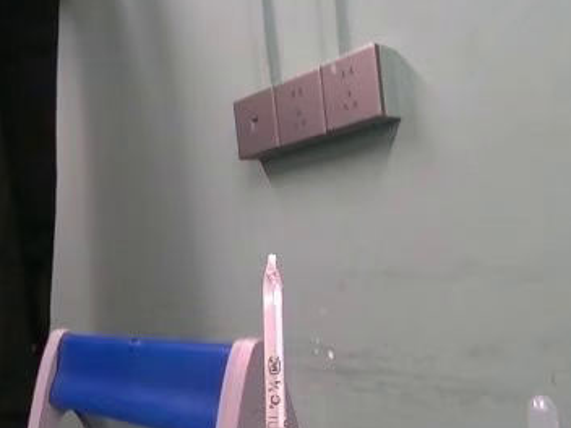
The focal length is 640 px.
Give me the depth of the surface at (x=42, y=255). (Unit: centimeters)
123.6 cm
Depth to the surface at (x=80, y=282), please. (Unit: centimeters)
139.2 cm
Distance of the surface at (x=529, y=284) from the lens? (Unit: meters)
0.677 m
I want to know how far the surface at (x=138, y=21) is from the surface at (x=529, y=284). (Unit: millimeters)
866 mm
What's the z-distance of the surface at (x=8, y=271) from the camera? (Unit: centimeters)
97.9 cm
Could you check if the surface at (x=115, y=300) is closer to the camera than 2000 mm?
yes
